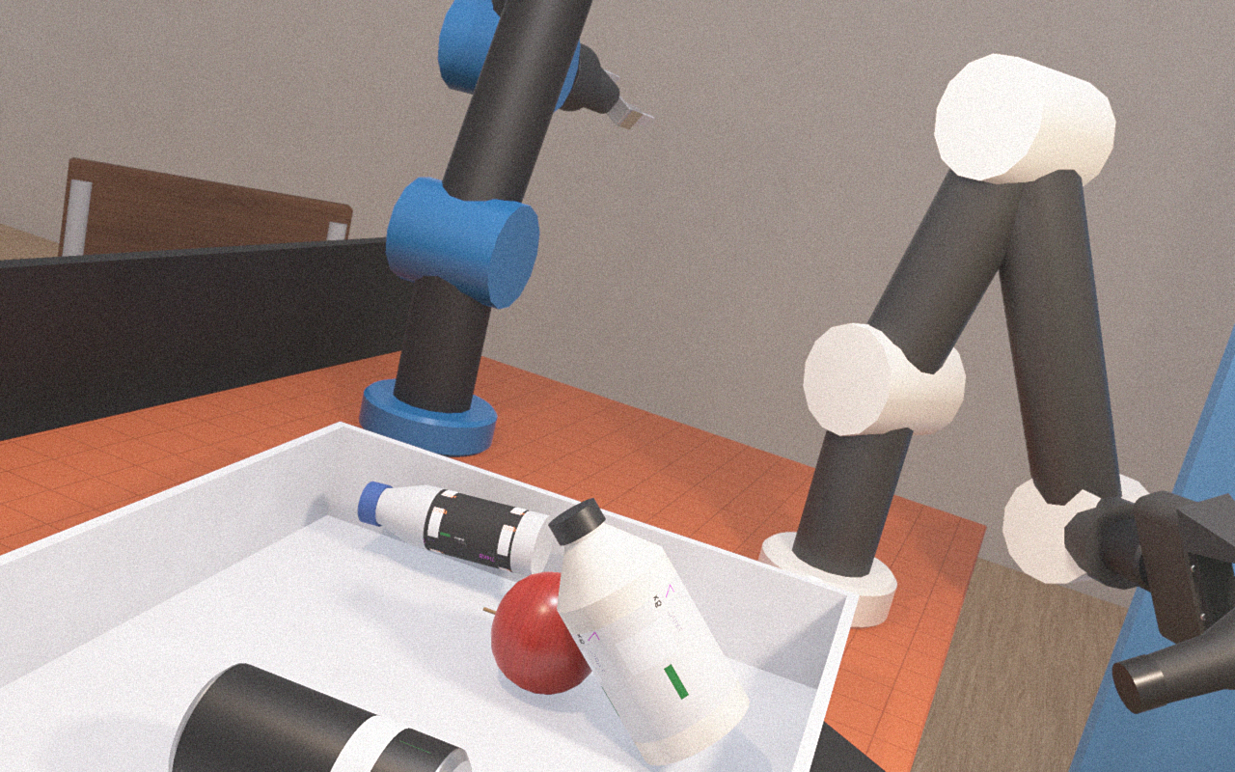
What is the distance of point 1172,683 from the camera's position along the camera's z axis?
67.2 cm

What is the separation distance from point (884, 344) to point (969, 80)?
196 mm

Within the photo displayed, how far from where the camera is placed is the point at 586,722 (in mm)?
704

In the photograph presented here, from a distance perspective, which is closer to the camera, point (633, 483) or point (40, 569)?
point (40, 569)

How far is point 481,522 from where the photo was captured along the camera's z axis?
80.2 centimetres

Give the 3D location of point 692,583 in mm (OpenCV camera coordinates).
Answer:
(52, 137, 828)

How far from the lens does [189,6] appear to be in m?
4.420

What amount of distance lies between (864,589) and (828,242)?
288.8 centimetres

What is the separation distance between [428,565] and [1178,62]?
313.6cm

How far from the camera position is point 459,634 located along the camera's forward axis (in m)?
0.771

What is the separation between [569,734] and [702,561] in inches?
7.11

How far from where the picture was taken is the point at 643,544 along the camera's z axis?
2.174 feet

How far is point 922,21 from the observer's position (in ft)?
11.536

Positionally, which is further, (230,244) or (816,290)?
(816,290)

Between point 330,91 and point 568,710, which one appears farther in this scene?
point 330,91

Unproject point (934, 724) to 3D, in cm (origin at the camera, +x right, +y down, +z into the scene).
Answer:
(67.7, 72.2, 254.0)

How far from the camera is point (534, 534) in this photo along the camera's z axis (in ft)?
2.605

